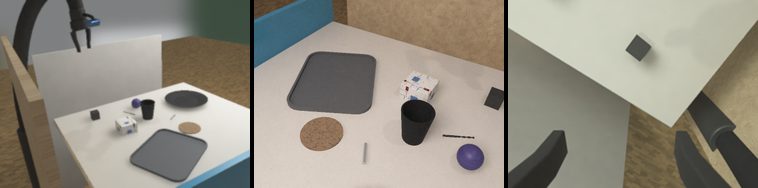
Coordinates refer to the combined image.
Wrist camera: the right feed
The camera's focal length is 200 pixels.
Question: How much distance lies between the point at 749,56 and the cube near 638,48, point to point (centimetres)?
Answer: 37.8 cm

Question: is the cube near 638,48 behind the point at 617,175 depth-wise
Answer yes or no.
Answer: No

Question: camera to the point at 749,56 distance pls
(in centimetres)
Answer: 57.3 cm

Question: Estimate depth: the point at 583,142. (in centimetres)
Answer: 66.4 cm

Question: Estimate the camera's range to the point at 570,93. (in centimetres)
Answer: 88.8 cm

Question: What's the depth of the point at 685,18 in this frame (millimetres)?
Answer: 408 mm

